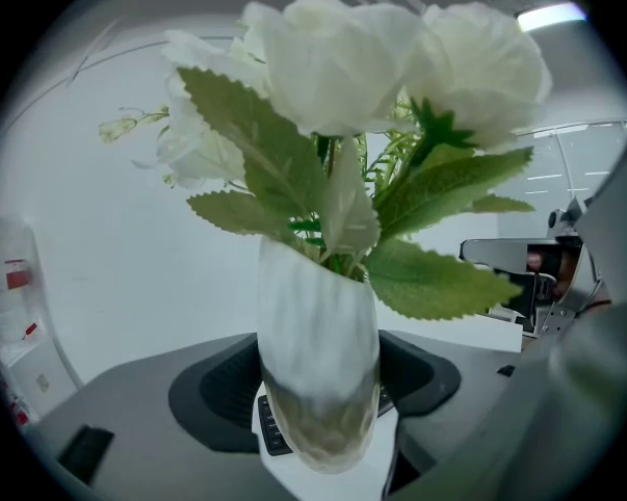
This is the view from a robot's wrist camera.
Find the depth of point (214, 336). 52.3cm
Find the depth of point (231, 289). 55.8cm
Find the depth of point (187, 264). 49.4cm
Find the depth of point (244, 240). 57.6cm
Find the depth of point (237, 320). 56.0cm
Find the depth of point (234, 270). 56.2cm
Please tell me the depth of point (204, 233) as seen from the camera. 51.6cm
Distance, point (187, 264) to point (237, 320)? 28.5cm
